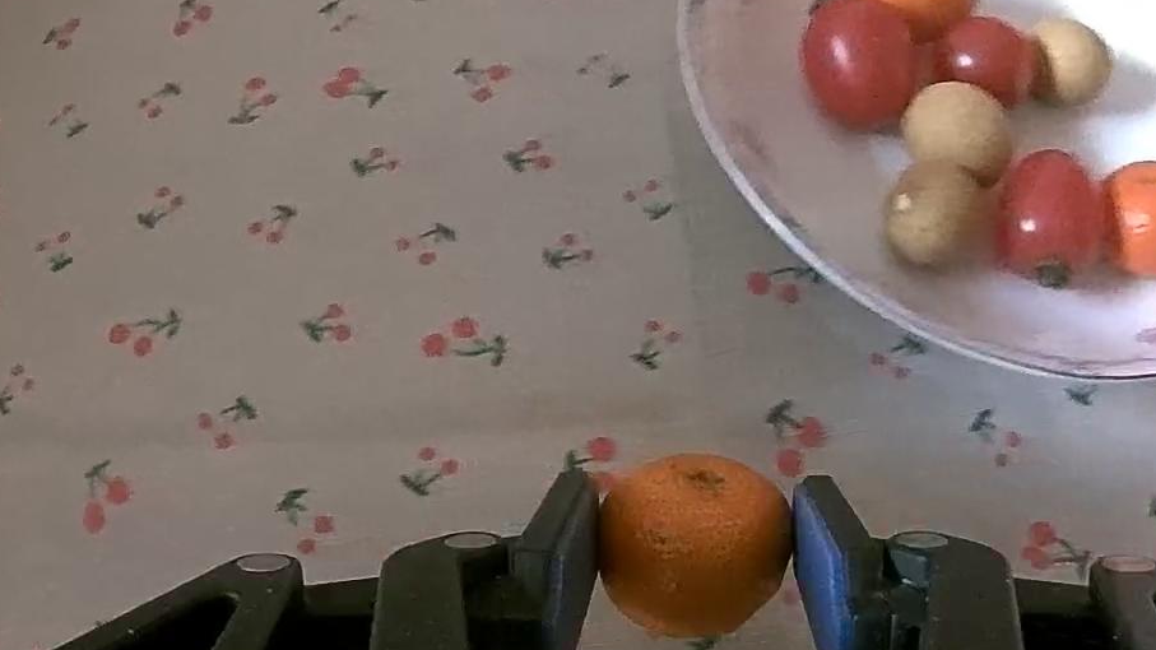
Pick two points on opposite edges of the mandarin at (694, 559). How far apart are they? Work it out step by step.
Actual size ≈ 3.1 cm
Opposite edges: (692, 452), (697, 639)
Size in pixels = √((697 − 692)² + (639 − 452)²) = 187 px
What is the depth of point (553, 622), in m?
0.105
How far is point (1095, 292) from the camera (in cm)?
23.8
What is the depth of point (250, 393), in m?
0.205
